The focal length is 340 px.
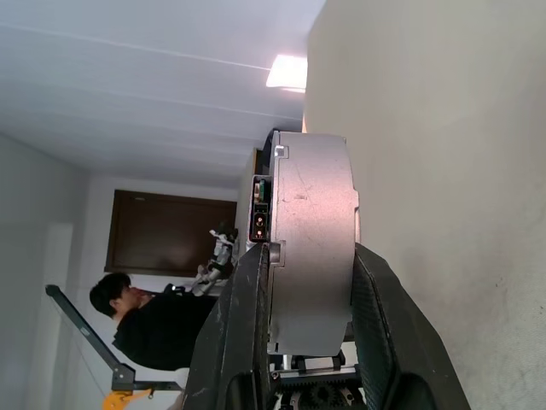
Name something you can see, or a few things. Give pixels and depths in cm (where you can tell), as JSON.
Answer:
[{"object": "housing", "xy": [309, 248], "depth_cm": 9.2}, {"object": "person", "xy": [145, 325]}]

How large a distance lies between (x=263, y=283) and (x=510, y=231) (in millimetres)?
199

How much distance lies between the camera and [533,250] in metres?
0.191

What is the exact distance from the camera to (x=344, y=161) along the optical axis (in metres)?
0.104

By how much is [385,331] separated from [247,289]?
3.0cm

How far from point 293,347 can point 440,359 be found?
0.047m

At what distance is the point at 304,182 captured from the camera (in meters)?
0.099

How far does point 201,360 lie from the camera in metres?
0.064

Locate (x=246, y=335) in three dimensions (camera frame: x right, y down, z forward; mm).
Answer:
(-4, 25, 65)

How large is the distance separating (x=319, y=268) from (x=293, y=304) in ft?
0.040

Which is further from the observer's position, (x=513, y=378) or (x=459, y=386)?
(x=513, y=378)

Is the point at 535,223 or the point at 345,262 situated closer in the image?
the point at 345,262

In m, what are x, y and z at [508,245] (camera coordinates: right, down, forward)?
(0.150, 0.025, 0.209)

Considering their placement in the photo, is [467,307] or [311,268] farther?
[467,307]

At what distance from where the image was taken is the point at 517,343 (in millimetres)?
195

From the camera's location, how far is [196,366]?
0.064m

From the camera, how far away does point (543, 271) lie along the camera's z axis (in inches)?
7.23

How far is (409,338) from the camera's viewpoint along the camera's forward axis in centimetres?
6.6
